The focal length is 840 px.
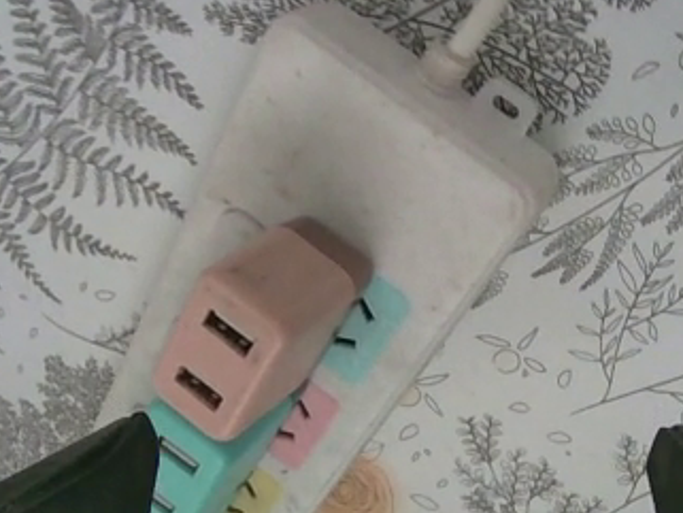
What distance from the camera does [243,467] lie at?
0.752 ft

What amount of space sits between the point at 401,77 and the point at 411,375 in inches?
3.11

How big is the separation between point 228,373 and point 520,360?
0.10 metres

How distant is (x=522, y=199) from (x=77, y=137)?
0.16 meters

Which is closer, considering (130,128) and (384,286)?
(384,286)

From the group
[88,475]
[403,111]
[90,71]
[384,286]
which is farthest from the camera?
[90,71]

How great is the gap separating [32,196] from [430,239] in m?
0.16

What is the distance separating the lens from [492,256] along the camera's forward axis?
7.96 inches

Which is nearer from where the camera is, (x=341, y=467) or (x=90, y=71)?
(x=341, y=467)

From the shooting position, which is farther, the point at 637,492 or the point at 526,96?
the point at 637,492

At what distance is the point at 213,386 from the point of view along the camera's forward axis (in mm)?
191

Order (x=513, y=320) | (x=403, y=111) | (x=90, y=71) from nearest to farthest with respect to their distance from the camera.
1. (x=403, y=111)
2. (x=513, y=320)
3. (x=90, y=71)

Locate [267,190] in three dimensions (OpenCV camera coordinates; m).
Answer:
(-0.019, -0.017, 0.224)

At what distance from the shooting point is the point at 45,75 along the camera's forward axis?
0.28 m

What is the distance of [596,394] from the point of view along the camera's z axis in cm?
23.7

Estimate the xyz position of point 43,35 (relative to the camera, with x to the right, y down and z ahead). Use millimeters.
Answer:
(-91, -68, 273)

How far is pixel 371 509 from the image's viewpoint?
290 millimetres

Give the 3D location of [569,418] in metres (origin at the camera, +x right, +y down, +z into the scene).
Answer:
(0.068, 0.048, 0.243)

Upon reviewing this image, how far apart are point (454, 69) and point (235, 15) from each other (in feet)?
0.24

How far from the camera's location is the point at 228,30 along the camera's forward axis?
0.24 metres

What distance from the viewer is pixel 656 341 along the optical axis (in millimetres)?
223

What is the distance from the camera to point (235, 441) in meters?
0.20
